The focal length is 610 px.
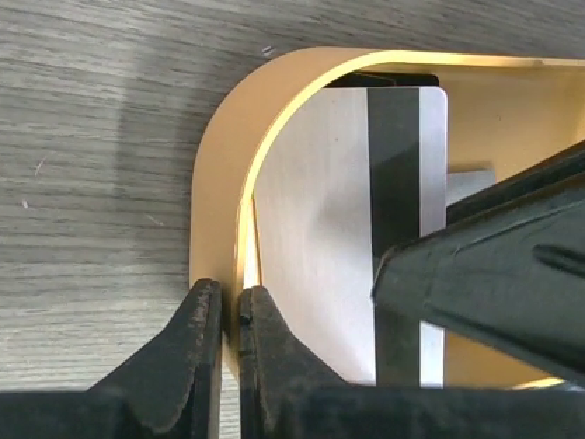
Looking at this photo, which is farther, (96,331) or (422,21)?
(422,21)

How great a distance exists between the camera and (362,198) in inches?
6.08

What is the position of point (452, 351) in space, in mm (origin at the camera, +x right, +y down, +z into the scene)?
(52, 43, 204)

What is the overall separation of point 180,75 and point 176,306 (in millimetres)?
67

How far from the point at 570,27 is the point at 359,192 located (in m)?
0.119

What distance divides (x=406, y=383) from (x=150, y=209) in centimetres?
8.2

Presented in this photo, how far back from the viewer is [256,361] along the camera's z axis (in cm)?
9.4

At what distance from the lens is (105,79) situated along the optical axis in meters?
0.150

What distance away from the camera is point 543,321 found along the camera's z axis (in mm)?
134

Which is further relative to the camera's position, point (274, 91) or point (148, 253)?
point (148, 253)

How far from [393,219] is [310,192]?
0.023 m

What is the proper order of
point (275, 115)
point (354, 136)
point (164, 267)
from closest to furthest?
point (275, 115) → point (354, 136) → point (164, 267)

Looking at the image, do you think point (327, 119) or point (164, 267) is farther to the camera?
point (164, 267)

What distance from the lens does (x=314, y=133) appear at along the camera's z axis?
5.85 inches

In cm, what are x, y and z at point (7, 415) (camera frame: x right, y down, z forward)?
(-1.6, 1.1, 3.2)

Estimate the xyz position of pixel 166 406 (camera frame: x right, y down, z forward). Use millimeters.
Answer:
(-16, 23, 74)

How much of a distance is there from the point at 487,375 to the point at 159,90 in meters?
0.133

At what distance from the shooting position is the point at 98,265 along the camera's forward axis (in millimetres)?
163

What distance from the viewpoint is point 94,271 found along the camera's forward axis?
16.3 cm

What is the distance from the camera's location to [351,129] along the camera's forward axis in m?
0.151

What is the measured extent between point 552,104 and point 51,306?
176mm

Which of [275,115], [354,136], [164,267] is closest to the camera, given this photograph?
[275,115]

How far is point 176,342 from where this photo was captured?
0.101 m
